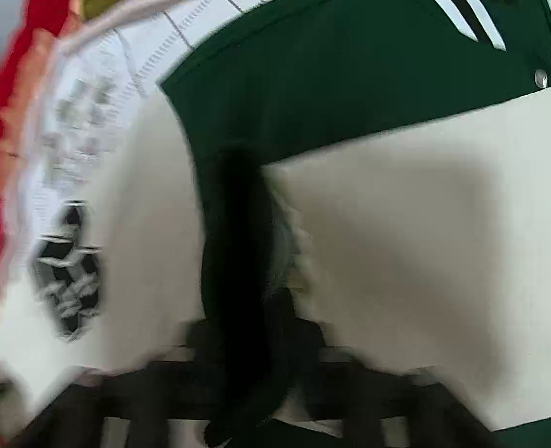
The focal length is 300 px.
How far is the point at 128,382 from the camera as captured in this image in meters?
0.066

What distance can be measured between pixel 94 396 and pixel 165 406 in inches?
0.84

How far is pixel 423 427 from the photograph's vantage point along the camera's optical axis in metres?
0.054

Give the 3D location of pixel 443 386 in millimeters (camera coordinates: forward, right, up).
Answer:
(66, 48, -46)

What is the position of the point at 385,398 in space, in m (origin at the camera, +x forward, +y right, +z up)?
(0.065, 0.029, -0.046)

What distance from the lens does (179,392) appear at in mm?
70

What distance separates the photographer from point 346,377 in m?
0.074

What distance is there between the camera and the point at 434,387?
0.066 m

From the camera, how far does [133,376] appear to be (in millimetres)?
68

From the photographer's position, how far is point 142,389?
0.064 m

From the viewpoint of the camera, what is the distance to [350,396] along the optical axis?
0.219 ft

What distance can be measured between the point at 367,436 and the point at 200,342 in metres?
0.059

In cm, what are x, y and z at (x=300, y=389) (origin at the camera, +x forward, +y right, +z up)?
(7.4, 0.7, -4.6)

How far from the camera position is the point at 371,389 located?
68 millimetres
